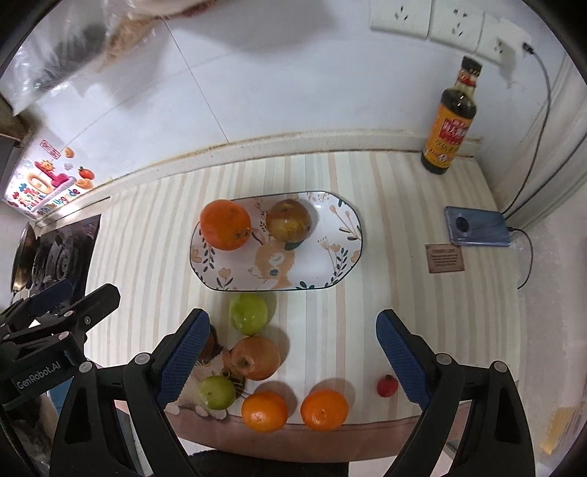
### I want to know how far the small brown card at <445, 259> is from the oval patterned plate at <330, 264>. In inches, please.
~7.7 in

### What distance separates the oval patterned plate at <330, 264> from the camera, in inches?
~13.1 in

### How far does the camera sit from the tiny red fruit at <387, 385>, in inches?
~9.8 in

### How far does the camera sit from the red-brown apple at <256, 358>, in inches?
~10.2 in

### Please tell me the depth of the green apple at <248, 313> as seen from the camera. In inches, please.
~11.4 in

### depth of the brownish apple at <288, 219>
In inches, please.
~12.2 in

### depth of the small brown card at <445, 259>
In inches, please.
~12.3 in

